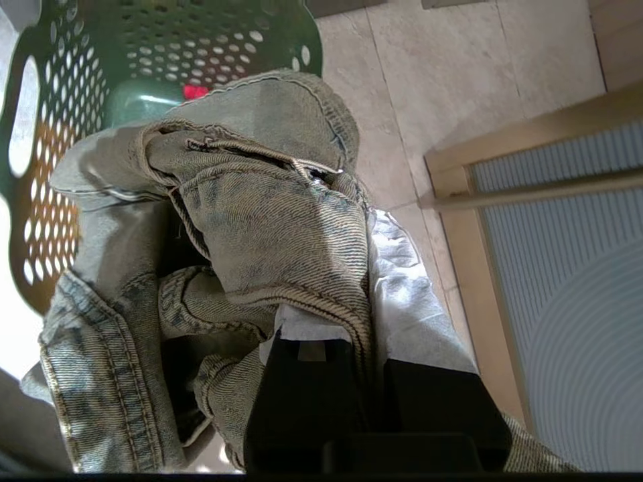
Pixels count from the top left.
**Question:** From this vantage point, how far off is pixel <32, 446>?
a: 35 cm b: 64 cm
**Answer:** b

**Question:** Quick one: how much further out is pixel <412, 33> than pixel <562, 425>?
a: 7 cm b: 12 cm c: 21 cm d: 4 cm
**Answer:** b

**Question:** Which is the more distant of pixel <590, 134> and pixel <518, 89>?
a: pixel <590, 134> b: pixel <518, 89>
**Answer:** b

